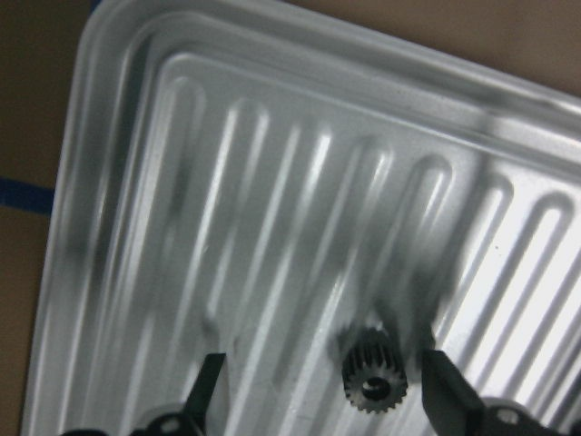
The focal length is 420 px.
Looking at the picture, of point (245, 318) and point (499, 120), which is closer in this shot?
point (499, 120)

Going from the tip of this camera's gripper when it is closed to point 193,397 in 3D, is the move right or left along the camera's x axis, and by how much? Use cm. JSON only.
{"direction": "left", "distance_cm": 4.0}

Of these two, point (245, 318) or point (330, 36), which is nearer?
point (330, 36)

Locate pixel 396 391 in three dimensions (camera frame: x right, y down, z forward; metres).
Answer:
(0.033, 0.058, 0.138)

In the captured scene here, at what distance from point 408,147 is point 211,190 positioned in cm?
6.3

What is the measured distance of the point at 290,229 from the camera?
13.8 centimetres

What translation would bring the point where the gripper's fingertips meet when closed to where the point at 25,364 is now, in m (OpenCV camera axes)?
(-0.114, -0.003, 0.000)

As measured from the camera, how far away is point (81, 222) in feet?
0.446

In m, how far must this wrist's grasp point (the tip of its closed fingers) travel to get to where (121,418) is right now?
0.081

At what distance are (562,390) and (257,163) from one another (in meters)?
0.132

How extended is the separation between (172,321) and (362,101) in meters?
0.099

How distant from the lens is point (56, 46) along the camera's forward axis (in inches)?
5.06

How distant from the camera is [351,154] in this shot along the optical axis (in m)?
0.130

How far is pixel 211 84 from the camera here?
5.00 inches

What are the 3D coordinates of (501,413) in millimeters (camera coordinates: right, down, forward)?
(52, 50, 106)

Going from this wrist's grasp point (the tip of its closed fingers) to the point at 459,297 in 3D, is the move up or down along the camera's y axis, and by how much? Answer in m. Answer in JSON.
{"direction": "up", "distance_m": 0.033}

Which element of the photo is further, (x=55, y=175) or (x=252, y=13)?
(x=55, y=175)

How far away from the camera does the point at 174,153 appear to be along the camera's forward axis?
0.133 metres

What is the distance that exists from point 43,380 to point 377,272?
0.125 meters

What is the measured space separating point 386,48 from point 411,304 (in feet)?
0.268

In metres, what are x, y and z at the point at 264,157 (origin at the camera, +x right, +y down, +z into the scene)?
(-0.010, -0.018, 0.132)

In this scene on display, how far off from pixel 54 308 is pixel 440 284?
0.130 meters

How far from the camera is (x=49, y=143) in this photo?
0.448 feet

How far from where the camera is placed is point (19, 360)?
0.522ft

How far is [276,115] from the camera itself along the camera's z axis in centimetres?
12.8
